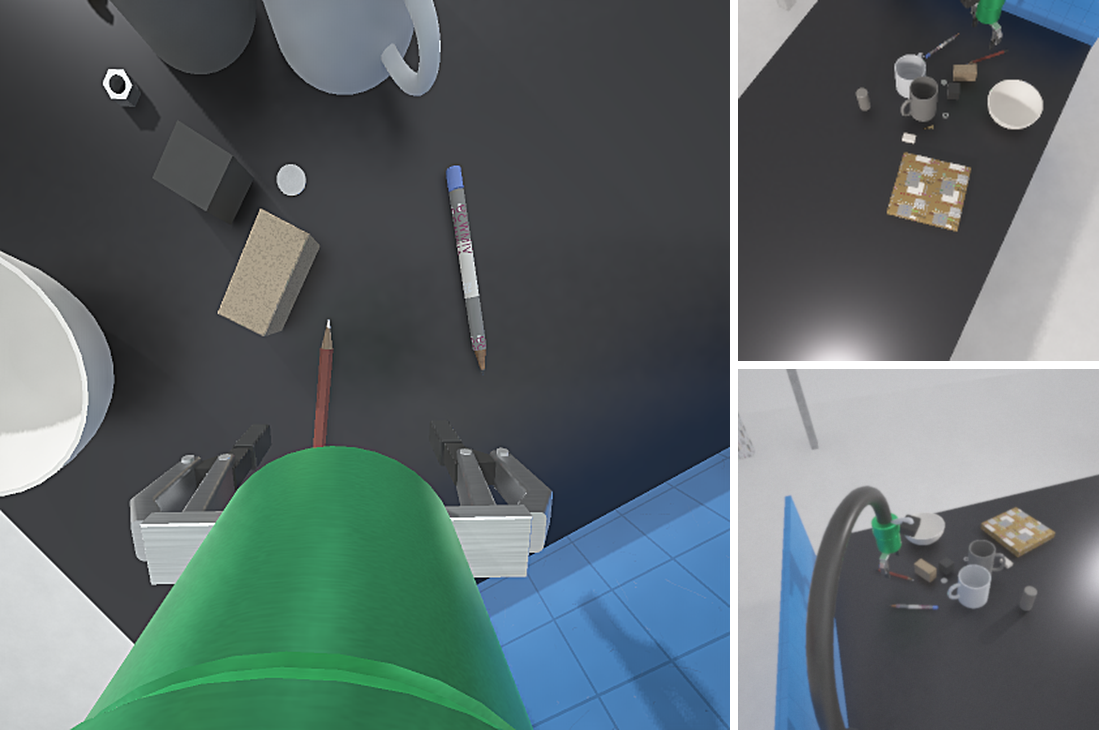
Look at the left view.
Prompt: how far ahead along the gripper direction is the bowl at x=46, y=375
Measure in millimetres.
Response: around 77mm

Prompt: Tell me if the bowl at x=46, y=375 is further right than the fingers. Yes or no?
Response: no

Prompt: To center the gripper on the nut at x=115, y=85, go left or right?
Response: left

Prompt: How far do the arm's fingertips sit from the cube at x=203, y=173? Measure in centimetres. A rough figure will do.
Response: around 17cm

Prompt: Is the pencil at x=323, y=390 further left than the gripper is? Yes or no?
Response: yes

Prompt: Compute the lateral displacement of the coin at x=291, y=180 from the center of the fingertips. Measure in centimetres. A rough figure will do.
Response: left 4cm

